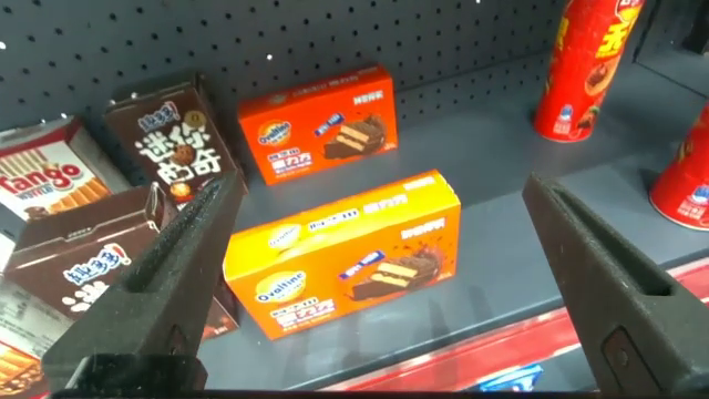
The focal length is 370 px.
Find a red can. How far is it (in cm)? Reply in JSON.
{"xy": [596, 20], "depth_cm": 33.4}
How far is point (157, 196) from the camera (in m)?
0.24
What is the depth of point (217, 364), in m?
0.31
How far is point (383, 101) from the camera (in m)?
0.42
